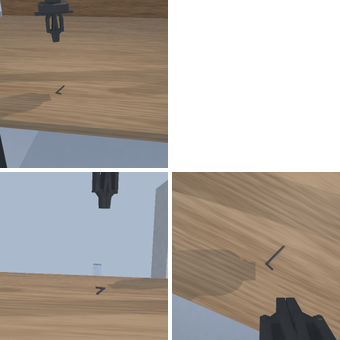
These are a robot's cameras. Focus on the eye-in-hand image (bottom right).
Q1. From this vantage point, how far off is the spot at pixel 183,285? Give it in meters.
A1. 0.335 m

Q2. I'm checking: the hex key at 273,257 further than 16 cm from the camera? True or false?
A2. true

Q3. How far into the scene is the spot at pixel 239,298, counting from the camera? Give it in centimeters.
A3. 33.8 cm

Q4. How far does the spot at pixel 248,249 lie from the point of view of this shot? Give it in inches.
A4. 12.1 in

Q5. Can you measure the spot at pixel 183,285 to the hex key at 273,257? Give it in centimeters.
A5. 20.5 cm

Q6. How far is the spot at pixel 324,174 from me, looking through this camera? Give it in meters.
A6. 0.263 m

